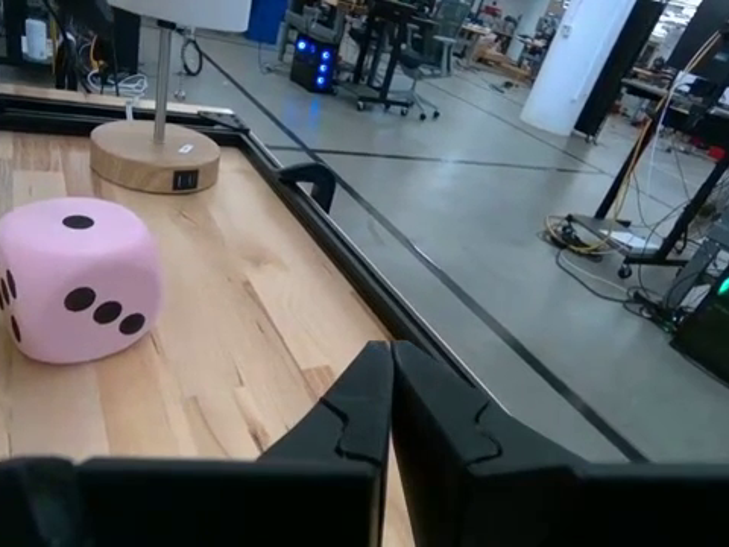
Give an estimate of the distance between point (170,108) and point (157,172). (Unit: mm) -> The straight-line distance between point (170,108) and point (157,172) is 257 mm.
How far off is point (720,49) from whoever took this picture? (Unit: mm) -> Point (720,49) appears at a camera distance of 2470 mm.
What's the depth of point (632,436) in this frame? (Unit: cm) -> Seen from the camera, point (632,436) lies at a depth of 180.9 cm.
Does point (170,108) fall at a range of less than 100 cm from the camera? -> Yep.
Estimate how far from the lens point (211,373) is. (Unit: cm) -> Point (211,373) appears at a camera distance of 32.8 cm.
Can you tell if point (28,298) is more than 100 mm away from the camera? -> Yep.
